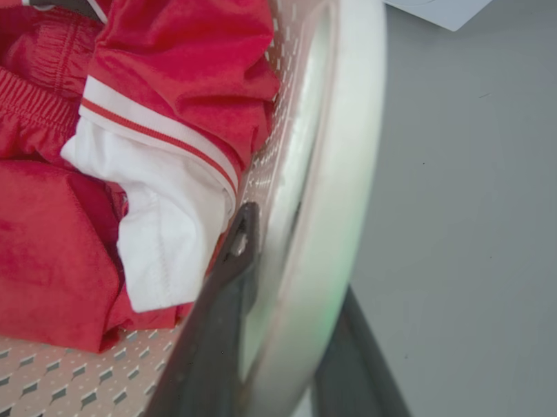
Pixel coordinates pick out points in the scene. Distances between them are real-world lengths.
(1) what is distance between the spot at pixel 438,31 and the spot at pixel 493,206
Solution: Around 265 mm, point to point.
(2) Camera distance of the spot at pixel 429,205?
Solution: Approximately 462 mm.
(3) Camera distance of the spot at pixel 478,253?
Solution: I'd estimate 463 mm.
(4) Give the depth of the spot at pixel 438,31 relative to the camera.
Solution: About 488 mm from the camera.
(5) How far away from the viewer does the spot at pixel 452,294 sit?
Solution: Looks like 454 mm.
